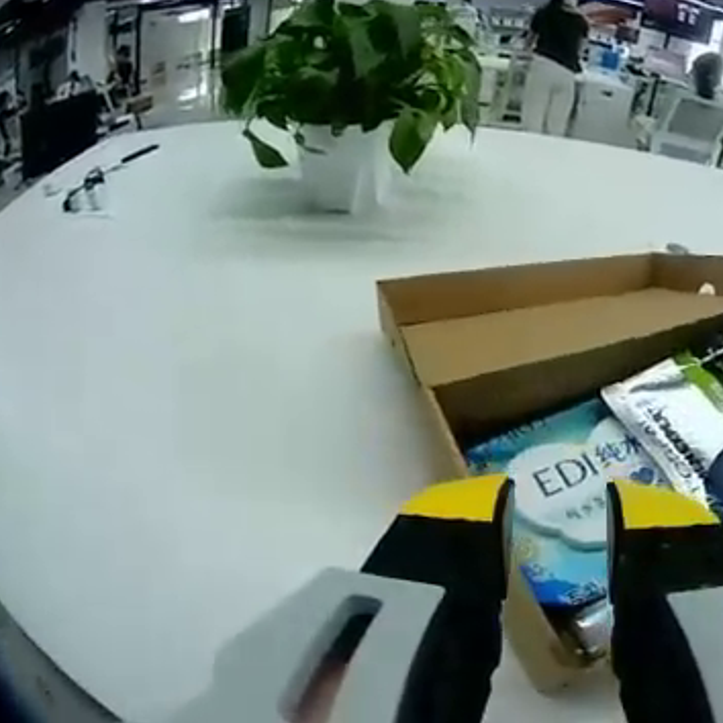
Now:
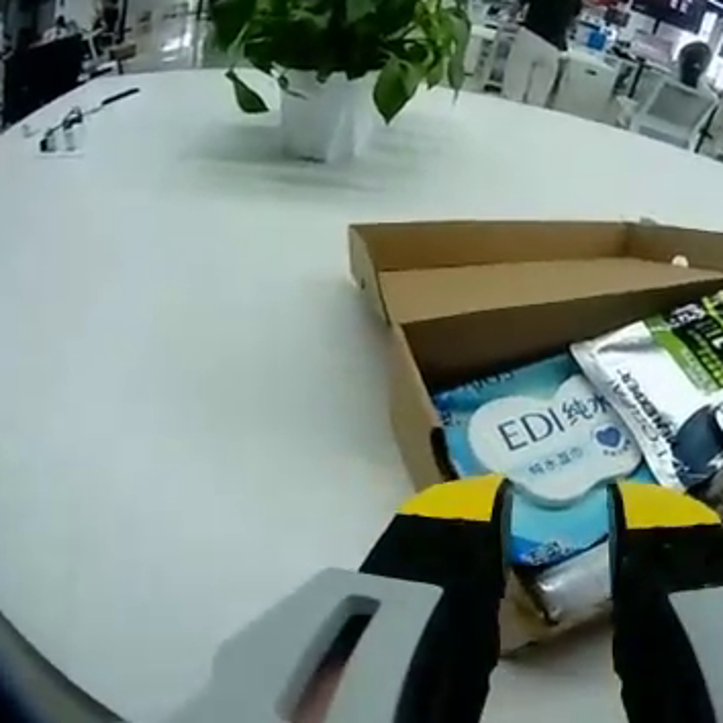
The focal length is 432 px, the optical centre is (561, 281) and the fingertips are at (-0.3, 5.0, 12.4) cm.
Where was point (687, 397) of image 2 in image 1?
[718, 430]
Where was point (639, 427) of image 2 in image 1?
[672, 465]
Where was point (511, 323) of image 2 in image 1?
[541, 371]
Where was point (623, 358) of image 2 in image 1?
[654, 397]
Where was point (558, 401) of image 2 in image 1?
[591, 445]
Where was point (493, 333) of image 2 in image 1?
[523, 383]
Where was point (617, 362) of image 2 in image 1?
[648, 402]
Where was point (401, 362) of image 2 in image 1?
[433, 423]
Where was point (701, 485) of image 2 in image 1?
out of view
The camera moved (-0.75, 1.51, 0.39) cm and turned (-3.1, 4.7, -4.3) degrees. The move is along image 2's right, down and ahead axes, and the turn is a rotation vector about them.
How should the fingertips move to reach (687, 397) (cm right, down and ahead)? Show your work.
Same point in image 1: (718, 430)
Lens distortion: too large to triangulate
Depth: about 26.2 cm
Right of the camera: about 8.1 cm
Down from the camera: about 7.4 cm
From the fingertips = (right, down, depth) - fingertips = (8.1, 7.4, 26.2) - (-0.3, 5.0, 12.4) = (8.4, 2.4, 13.8) cm
Between the fingers? no
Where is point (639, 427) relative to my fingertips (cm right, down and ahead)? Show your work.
Same point in image 1: (672, 465)
Lens distortion: too large to triangulate
Depth: about 24.1 cm
Right of the camera: about 4.6 cm
Down from the camera: about 8.5 cm
From the fingertips = (right, down, depth) - fingertips = (4.6, 8.5, 24.1) - (-0.3, 5.0, 12.4) = (4.9, 3.5, 11.7) cm
Between the fingers? no
